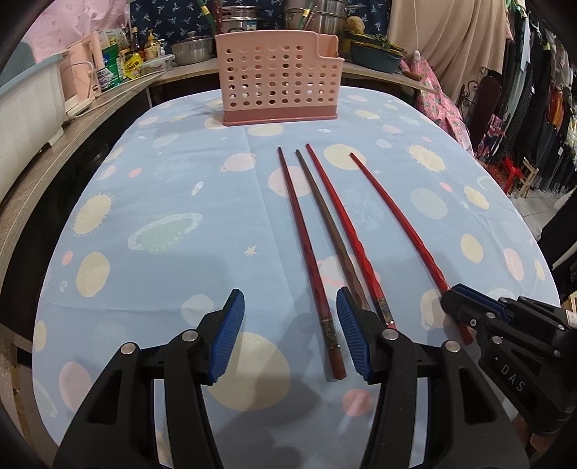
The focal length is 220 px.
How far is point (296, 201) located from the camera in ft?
0.649

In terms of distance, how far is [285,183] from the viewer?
0.707 feet

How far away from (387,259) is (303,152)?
16.0cm

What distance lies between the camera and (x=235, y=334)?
101 millimetres

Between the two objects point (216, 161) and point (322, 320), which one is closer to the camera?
point (322, 320)

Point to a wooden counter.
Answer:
(108, 97)

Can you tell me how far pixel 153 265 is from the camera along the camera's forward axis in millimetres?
154

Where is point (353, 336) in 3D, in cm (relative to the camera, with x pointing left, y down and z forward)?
(-2.9, 4.5, 8.8)

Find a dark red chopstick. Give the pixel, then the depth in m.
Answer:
[303, 231], 0.177 m

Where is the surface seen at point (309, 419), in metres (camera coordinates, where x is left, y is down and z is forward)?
(-0.012, 0.108, 0.096)

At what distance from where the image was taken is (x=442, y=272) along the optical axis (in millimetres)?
158

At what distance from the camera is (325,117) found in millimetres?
318

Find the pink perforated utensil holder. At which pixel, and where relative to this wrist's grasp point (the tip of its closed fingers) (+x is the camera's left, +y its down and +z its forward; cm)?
(277,75), offset (1.6, -25.5, 12.1)

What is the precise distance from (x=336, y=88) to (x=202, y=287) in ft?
1.080

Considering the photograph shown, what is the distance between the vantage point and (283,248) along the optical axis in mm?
170

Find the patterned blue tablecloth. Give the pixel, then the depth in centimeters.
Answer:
[162, 202], 19.7 centimeters

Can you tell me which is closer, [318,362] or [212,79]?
[318,362]

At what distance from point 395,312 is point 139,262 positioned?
0.669 feet

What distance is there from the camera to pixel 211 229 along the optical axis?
17.8 centimetres

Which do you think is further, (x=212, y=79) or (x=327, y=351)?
(x=212, y=79)

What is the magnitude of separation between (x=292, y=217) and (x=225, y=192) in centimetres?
7.2
